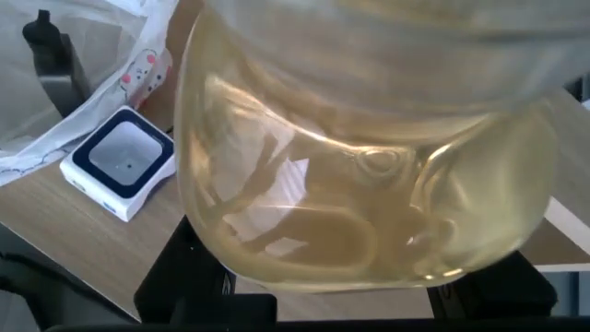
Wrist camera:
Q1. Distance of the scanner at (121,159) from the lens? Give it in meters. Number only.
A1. 0.39

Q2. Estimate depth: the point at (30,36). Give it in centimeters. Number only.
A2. 32

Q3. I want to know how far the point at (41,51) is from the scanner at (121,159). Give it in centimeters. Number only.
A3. 15

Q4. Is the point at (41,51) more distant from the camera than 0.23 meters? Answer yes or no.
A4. Yes.

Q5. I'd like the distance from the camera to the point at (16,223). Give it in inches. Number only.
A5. 14

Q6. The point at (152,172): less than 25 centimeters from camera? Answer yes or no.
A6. No.

